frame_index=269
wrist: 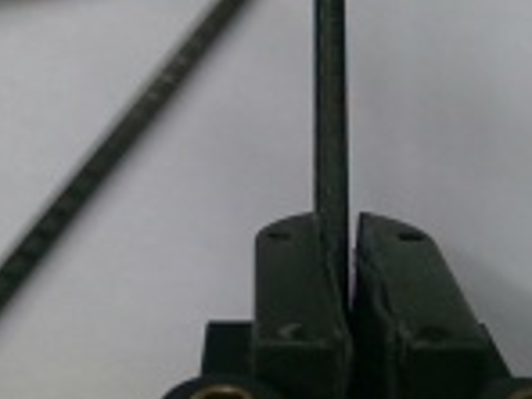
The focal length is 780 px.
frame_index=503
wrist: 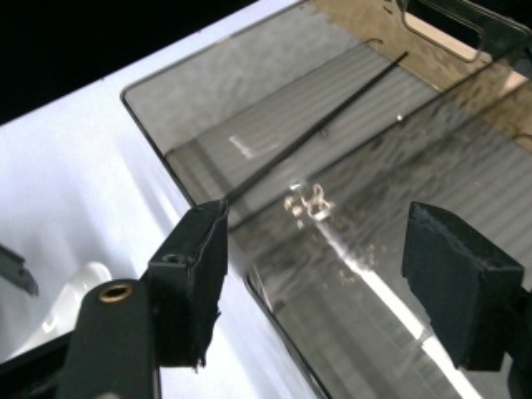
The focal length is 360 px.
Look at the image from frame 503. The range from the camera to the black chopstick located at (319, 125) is 32.3 centimetres.
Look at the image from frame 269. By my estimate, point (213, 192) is 14.8 centimetres from the camera.
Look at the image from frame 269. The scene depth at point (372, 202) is 14.4 centimetres.
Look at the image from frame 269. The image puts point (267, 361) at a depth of 7.4 centimetres.
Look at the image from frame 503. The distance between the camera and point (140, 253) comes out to 28.3 centimetres.
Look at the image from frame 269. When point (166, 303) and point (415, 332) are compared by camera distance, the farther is point (166, 303).
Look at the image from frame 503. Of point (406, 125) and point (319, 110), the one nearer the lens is point (406, 125).
